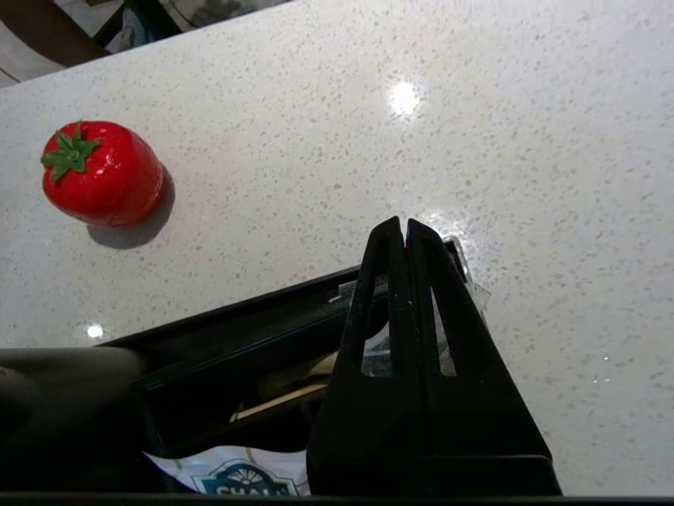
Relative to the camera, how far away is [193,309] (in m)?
0.332

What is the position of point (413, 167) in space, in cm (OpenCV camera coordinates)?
(5.4, -5.9, 31.7)

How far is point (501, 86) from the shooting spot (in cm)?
31.2

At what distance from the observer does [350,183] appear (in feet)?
1.067

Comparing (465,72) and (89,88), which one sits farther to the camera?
(89,88)

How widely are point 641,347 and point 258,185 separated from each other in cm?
27.5

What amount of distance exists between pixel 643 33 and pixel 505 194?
0.144m

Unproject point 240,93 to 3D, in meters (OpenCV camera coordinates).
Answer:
(-0.074, -0.124, 0.362)

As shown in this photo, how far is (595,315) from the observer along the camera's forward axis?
272mm

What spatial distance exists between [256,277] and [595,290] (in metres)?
0.224

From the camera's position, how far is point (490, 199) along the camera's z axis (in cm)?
30.0

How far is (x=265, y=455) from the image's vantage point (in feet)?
0.675

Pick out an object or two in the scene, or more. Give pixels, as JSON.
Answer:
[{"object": "translucent tea bag", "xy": [482, 295]}]

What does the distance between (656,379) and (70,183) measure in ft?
1.259

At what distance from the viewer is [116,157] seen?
0.305m

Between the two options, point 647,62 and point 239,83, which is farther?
point 239,83

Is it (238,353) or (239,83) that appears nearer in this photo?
(238,353)

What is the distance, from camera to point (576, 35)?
0.306 metres
